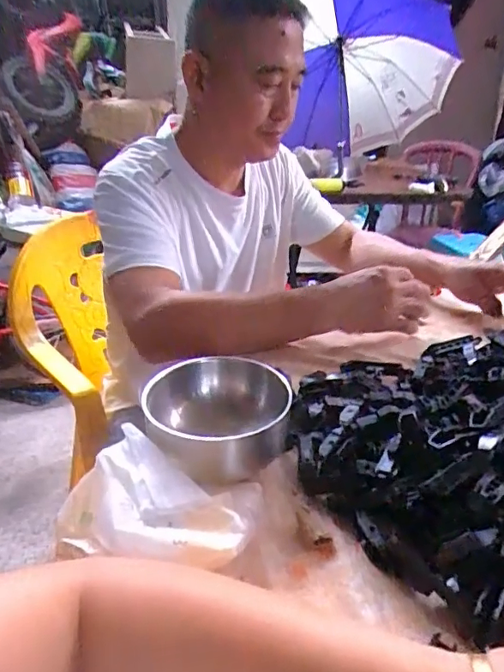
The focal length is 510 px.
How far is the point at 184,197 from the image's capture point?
71.1cm

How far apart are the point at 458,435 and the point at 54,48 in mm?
1487

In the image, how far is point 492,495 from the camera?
1.174 feet

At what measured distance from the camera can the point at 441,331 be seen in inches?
28.07

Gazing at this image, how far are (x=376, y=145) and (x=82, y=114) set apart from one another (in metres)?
1.276

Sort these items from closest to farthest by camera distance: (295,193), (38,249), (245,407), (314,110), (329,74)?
(245,407)
(295,193)
(38,249)
(329,74)
(314,110)

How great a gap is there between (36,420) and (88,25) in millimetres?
1154

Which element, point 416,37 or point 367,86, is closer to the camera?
point 416,37

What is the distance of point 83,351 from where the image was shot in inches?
47.98

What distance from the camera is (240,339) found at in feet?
2.152

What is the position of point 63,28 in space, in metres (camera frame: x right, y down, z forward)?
(-0.507, -0.824, 1.356)

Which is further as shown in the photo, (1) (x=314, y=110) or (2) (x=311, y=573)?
(1) (x=314, y=110)

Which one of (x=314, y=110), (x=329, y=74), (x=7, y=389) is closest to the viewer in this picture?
(x=7, y=389)

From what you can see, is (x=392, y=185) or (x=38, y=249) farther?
(x=392, y=185)

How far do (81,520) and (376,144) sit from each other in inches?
89.01

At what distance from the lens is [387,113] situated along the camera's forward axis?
8.656 ft

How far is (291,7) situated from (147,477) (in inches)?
23.04

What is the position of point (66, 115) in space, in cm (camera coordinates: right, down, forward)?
(-61.0, -72.6, 166.3)

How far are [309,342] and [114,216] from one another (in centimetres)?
31.0

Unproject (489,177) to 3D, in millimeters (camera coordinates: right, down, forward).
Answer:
(1202, -802, 2565)

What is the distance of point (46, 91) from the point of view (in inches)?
61.36

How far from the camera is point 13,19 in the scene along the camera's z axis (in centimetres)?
130.8

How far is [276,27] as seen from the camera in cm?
65.3
